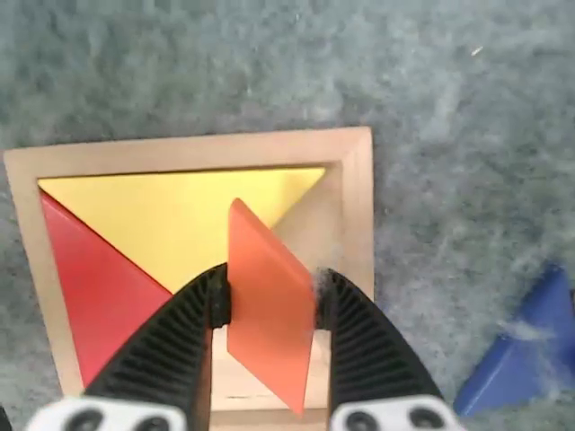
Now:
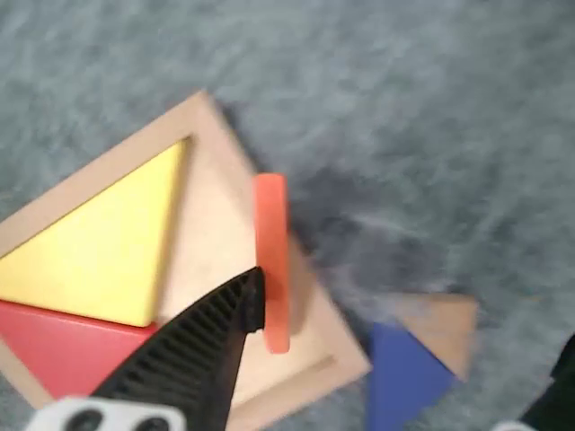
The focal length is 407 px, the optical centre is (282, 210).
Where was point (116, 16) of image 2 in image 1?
out of view
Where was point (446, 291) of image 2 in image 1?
out of view
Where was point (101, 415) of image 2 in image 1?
on the gripper
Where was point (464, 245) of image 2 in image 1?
out of view
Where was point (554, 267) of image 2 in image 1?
out of view
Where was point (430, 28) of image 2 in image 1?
out of view
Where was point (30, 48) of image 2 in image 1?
out of view
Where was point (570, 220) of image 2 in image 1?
out of view
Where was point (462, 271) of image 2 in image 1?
out of view
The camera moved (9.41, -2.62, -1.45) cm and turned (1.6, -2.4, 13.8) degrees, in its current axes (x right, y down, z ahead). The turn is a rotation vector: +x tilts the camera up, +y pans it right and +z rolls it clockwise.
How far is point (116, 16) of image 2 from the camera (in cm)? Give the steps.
Same point in image 1: out of view, so can't triangulate
Depth ≈ 13.7 cm
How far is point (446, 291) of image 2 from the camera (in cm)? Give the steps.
Same point in image 1: out of view, so can't triangulate
Depth ≈ 15.8 cm
